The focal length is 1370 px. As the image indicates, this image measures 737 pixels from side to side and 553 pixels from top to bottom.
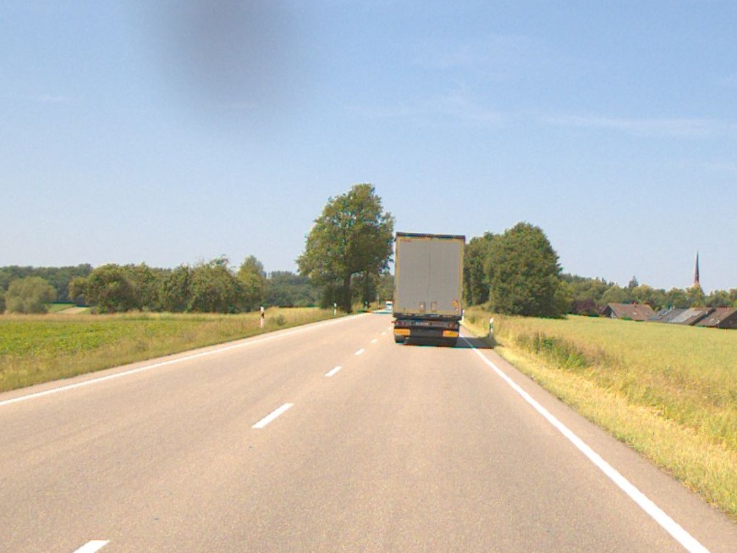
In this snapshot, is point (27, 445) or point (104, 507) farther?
point (27, 445)

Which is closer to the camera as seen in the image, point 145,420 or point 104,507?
point 104,507

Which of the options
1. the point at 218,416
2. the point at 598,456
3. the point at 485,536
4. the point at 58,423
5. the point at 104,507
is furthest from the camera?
the point at 218,416

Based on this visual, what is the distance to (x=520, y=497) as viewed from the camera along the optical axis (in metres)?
11.0

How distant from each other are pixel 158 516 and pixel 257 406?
34.2ft

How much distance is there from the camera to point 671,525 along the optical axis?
9.59 metres

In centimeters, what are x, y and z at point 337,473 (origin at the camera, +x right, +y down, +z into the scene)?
(-28, 170, 1238)

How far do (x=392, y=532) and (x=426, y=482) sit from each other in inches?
104

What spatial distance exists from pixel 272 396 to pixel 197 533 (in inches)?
507

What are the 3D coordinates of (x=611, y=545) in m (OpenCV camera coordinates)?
(1.55, 1.65, 8.66)

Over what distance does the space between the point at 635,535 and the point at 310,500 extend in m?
2.76

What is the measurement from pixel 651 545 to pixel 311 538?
2.20 metres

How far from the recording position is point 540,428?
17.4 m

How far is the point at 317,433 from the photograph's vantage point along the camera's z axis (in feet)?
52.6

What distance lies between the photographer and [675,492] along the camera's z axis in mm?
11268

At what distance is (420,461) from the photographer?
13.4 meters

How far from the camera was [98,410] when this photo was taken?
18903 millimetres

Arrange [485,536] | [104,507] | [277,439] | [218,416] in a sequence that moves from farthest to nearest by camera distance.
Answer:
1. [218,416]
2. [277,439]
3. [104,507]
4. [485,536]

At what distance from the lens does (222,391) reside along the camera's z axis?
75.3 ft

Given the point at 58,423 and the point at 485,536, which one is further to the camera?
the point at 58,423

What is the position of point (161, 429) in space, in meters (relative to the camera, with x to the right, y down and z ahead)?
(-2.47, 1.75, 16.56)

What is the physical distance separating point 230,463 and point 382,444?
2524 millimetres

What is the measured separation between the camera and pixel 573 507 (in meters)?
10.5
